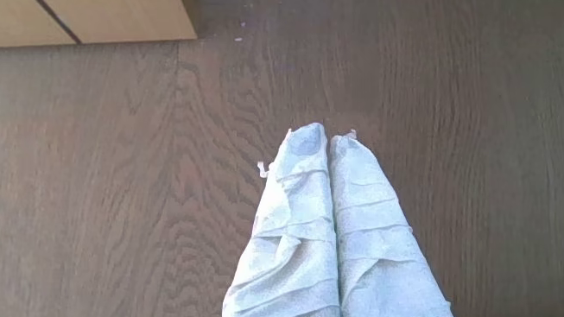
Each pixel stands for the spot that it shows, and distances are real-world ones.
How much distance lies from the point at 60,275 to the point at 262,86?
0.348 m

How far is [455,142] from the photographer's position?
710mm

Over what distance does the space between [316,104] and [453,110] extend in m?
0.173

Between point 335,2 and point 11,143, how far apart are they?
1.530ft

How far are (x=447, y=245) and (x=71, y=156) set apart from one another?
1.597 feet

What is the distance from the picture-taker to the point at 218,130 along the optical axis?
28.40 inches

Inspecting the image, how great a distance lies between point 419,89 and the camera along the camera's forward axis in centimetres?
72.6

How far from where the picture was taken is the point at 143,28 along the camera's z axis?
0.697 metres

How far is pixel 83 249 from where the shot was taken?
2.271ft

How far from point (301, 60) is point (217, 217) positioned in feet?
0.757

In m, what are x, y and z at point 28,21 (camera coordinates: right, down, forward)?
(-0.304, -0.165, 0.668)

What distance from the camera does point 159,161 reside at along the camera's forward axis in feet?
2.343

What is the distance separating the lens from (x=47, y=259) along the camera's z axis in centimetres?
69.1

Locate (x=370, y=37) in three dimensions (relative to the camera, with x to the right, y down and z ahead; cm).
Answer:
(11.6, -15.9, 74.4)

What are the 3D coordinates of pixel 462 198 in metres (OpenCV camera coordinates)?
(0.222, 0.049, 0.694)

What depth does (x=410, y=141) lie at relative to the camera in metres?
0.712

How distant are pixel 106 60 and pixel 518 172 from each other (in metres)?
0.549

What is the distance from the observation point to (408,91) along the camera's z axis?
72.6 cm
